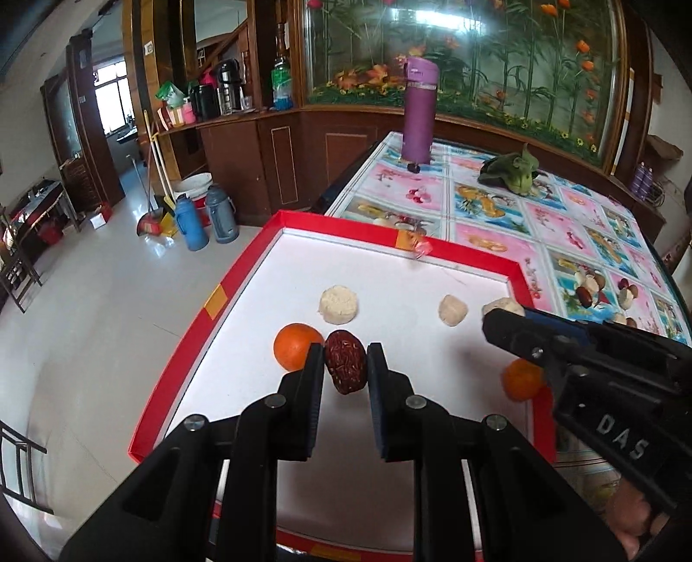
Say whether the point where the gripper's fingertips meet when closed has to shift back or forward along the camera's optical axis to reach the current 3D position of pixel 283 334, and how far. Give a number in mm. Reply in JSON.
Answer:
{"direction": "forward", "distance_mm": 30}

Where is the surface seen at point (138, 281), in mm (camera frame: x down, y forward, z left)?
(-24, 1313, 1287)

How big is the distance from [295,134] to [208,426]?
1.492 meters

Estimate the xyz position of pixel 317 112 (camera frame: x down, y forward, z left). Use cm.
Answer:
(-89.1, 116.3, 13.2)

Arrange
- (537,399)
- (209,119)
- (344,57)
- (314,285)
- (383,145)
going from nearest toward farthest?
1. (537,399)
2. (314,285)
3. (383,145)
4. (344,57)
5. (209,119)

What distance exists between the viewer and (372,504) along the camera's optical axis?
115mm

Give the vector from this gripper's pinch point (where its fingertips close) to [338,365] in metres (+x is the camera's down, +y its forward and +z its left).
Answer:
(0.000, -0.018, 0.002)

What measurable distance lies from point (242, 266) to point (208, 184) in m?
1.553

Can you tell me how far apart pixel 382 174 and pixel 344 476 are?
42.4cm

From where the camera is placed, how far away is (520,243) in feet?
0.980

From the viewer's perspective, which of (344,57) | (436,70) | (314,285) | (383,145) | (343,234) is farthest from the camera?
(344,57)

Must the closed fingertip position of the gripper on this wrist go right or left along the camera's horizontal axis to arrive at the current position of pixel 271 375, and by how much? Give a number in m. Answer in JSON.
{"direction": "left", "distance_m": 0.049}

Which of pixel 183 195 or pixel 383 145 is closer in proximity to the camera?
pixel 383 145

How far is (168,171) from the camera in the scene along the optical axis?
5.008ft

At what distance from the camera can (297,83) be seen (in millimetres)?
1070

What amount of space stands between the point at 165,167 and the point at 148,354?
4.449 ft

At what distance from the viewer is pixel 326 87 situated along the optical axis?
1117 millimetres

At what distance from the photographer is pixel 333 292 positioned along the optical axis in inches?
7.99

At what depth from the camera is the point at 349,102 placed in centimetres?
112.8

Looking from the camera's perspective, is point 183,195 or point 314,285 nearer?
point 314,285

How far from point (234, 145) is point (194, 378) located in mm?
1448

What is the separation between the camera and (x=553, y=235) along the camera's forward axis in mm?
318

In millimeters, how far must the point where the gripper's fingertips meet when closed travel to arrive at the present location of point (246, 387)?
82

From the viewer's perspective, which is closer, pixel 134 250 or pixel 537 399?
pixel 537 399

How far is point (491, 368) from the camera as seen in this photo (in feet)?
0.581

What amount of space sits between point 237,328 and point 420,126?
475 mm

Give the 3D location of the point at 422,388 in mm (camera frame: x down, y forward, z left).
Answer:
(71, 168, -55)
